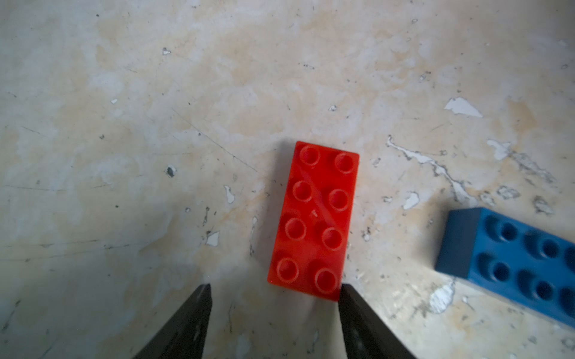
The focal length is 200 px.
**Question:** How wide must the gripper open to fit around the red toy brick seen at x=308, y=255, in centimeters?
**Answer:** about 3.1 cm

